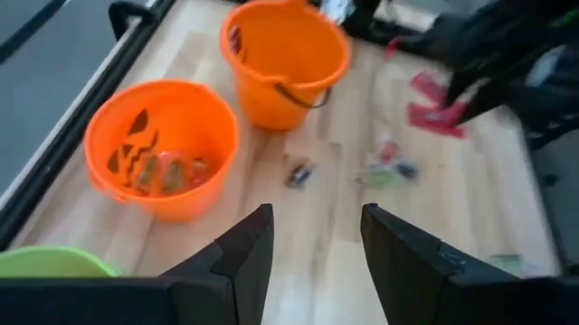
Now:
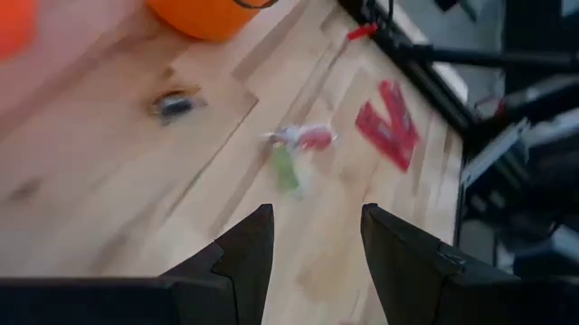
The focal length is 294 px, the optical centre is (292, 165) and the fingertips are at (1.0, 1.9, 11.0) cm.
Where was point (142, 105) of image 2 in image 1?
[285, 184]
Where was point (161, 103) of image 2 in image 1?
[295, 178]
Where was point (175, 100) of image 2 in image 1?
[301, 172]
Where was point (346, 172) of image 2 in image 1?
[418, 164]
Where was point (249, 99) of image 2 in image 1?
[334, 147]
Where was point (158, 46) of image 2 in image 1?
[272, 145]
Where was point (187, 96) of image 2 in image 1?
[305, 166]
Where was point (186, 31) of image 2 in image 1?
[280, 128]
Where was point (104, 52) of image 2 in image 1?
[252, 165]
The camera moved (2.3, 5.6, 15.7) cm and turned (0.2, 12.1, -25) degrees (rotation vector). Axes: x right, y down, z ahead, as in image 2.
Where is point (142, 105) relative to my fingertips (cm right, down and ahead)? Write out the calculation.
Match in image 1: (285, 184)
Lens distortion: small
Without the rotation = (285, 184) rotated by (-0.2, -12.1, 25) degrees = (216, 167)
Disparity in x = 216 - 142 = 74 px
Pixels from centre = 216 - 292 = -76 px
Depth = (focal length * move right - pixels from centre * move ahead) / disparity = (294 * 2.3 - (-76) * 15.7) / 74 = (676.2 - (-1193.2)) / 74 = 1869.4 / 74 = 25.3 cm
Right of the camera ~ -13.0 cm
Down from the camera ~ -5.3 cm
From the fingertips = (right, down, depth) - fingertips = (-13.0, -5.3, 25.3) - (1.0, 1.9, 11.0) = (-14.0, -7.2, 14.3) cm
Between the fingers? no
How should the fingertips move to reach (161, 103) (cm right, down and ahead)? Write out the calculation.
Match in image 1: (295, 178)
Lens distortion: small
Without the rotation = (295, 178) rotated by (-0.2, -12.1, 25) degrees = (228, 166)
Disparity in x = 228 - 161 = 67 px
Pixels from centre = 228 - 292 = -64 px
Depth = (focal length * move right - pixels from centre * move ahead) / disparity = (294 * 2.3 - (-64) * 15.7) / 67 = (676.2 - (-1004.8)) / 67 = 1681 / 67 = 25.1 cm
Right of the camera = (x - centre x) * depth / focal length = (161 - 292) * 25.1 / 294 = -11.2 cm
Down from the camera = (y - centre y) * depth / focal length = (103 - 165) * 25.1 / 294 = -5.3 cm
From the fingertips = (right, down, depth) - fingertips = (-11.2, -5.3, 25.1) - (1.0, 1.9, 11.0) = (-12.2, -7.2, 14.1) cm
Between the fingers? no
